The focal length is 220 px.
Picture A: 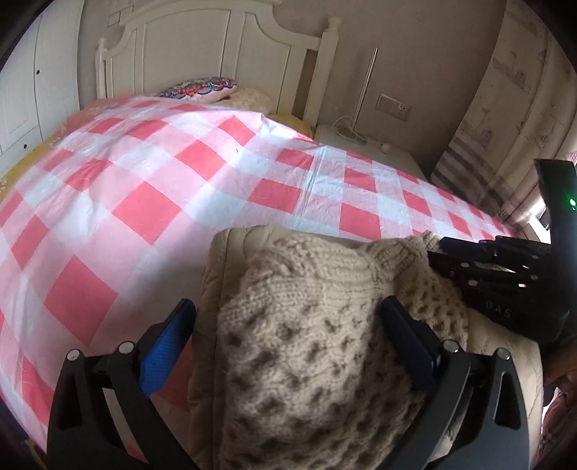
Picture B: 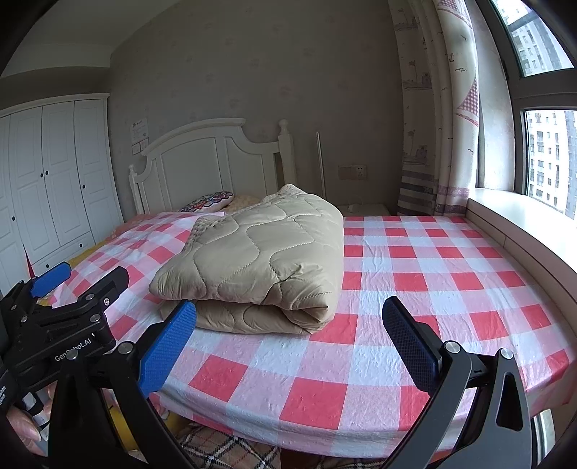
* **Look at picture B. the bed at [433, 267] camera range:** 351 millimeters
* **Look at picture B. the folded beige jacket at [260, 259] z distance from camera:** 230 millimeters
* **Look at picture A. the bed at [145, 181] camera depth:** 203 millimeters
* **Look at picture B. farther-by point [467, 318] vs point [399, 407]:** 72 millimeters
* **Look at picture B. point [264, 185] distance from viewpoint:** 1403 millimeters
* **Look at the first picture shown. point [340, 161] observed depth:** 388 millimeters
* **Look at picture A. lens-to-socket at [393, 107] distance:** 874 millimeters
